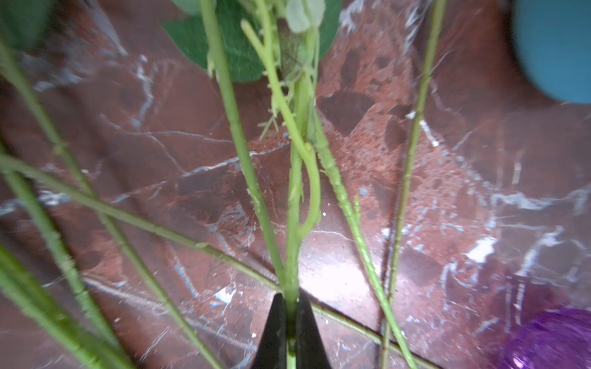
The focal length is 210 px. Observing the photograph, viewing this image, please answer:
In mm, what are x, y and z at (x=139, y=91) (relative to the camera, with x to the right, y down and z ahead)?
(-81, -46, 109)

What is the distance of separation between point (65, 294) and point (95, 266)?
2.4 cm

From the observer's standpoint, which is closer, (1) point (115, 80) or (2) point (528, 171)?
(1) point (115, 80)

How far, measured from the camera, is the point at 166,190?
0.386 feet

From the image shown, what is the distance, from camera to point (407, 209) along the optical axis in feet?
0.445

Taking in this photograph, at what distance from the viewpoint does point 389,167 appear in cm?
13.0

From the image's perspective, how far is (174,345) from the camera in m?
0.133

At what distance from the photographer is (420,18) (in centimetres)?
11.8

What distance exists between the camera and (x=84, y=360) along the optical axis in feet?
0.362

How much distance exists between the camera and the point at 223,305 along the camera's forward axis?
0.132 meters

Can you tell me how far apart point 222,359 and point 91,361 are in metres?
0.070

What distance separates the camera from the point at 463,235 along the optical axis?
0.468ft

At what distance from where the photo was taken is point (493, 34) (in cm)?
12.4

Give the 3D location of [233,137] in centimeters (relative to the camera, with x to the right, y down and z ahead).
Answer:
(-3.4, -2.4, 11.5)

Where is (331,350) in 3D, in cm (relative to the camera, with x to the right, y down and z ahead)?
(2.5, 10.8, 14.6)

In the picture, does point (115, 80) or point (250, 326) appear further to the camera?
point (250, 326)

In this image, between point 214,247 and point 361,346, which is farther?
point 361,346

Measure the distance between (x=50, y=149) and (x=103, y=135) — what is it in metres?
0.028

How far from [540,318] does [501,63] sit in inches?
6.78

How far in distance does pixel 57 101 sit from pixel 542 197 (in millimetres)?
295

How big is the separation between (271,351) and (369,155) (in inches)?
4.09
